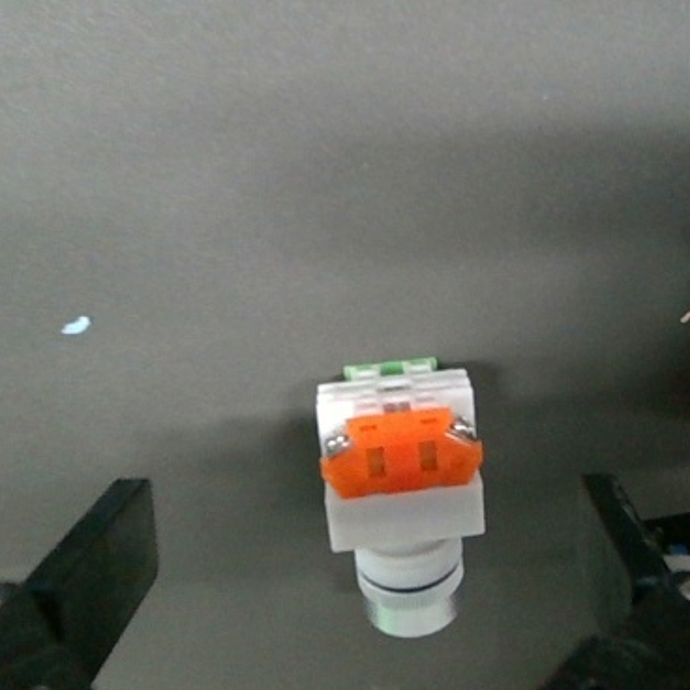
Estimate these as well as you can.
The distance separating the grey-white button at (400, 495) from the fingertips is 1 cm.
